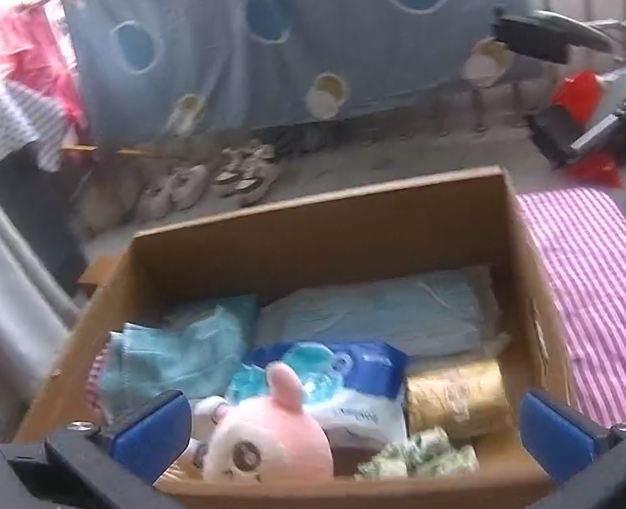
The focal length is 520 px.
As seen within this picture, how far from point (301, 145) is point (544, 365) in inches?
67.64

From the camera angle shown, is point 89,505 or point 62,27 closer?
point 89,505

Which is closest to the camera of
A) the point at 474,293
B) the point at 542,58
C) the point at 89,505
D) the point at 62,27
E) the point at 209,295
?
the point at 89,505

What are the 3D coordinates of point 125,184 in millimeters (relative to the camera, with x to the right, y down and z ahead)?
(-813, -302, 2123)

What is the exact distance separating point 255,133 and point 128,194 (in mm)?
621

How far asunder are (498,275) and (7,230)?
1.238m

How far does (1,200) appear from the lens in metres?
1.332

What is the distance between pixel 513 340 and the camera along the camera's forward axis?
399 millimetres

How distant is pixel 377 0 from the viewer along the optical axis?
1.536 metres

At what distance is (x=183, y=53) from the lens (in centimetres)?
178.3

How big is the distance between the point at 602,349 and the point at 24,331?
1.266m

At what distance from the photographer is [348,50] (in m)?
1.662

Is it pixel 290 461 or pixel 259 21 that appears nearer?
pixel 290 461

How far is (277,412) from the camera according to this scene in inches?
12.68

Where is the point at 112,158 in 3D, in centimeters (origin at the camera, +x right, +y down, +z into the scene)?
(-88.5, -42.3, 213.5)

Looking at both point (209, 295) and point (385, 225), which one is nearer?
point (385, 225)

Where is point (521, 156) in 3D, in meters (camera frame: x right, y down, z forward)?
(0.668, -0.322, 1.557)

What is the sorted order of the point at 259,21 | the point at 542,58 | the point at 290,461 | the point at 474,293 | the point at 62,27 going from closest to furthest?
the point at 290,461
the point at 474,293
the point at 542,58
the point at 259,21
the point at 62,27

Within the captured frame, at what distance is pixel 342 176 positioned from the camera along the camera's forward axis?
175.1 cm

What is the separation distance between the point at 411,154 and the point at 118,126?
1.201 meters

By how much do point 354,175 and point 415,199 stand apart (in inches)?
52.44

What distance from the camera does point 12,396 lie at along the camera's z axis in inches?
47.90

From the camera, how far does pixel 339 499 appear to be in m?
0.225
